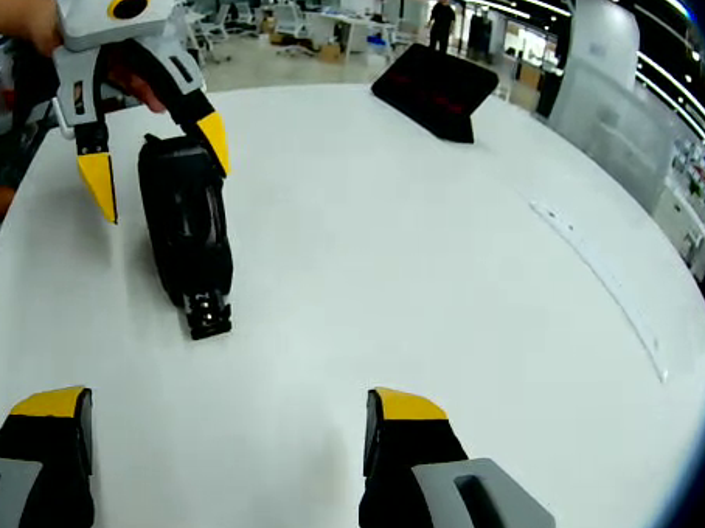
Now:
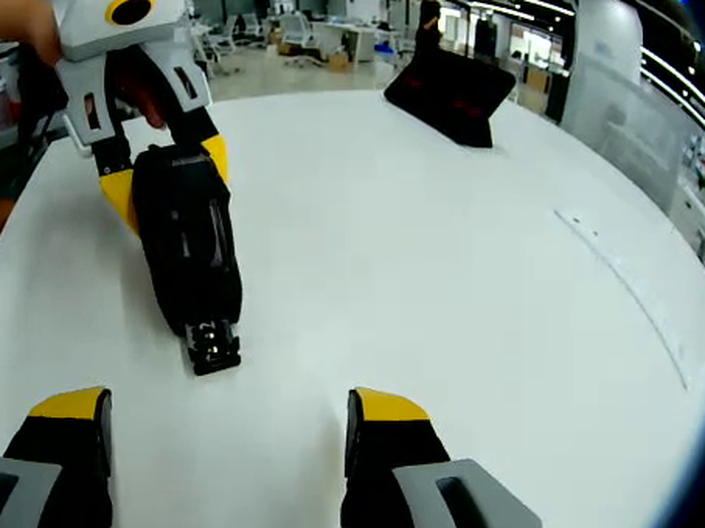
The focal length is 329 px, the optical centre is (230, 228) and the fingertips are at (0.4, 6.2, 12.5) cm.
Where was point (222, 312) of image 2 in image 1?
[217, 285]
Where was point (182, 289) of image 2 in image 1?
[181, 264]
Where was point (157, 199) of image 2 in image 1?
[167, 187]
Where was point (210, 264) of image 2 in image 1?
[206, 242]
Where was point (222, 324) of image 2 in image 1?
[215, 295]
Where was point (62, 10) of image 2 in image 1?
[67, 4]
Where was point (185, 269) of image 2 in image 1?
[184, 246]
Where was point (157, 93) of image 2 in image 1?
[154, 82]
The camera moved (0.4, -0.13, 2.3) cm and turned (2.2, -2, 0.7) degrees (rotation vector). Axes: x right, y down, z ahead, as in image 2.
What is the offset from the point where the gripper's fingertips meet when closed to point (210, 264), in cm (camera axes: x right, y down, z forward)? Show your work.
Match in image 1: (206, 242)
Lens distortion: small
Without the rotation = (206, 242) rotated by (-2.2, 2, -0.7) degrees = (218, 255)
Shift in y = 255 - 264 = -9 px, too small to triangulate
Depth: about 15.5 cm
Right of the camera = (x - centre x) * depth / focal length = (210 - 230) * 15.5 / 329 = -0.9 cm
Down from the camera = (y - centre y) * depth / focal length = (264 - 228) * 15.5 / 329 = 1.7 cm
From the fingertips = (right, down, depth) - fingertips = (-0.9, 1.7, 15.5) - (0.4, 6.2, 12.5) = (-1.3, -4.5, 3.0) cm
Between the fingers? no
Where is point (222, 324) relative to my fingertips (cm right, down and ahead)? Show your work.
Match in image 1: (215, 295)
Lens distortion: too large to triangulate
Depth: about 16.4 cm
Right of the camera: about -0.4 cm
Down from the camera: about 5.0 cm
From the fingertips = (right, down, depth) - fingertips = (-0.4, 5.0, 16.4) - (0.4, 6.2, 12.5) = (-0.8, -1.2, 3.9) cm
Between the fingers? no
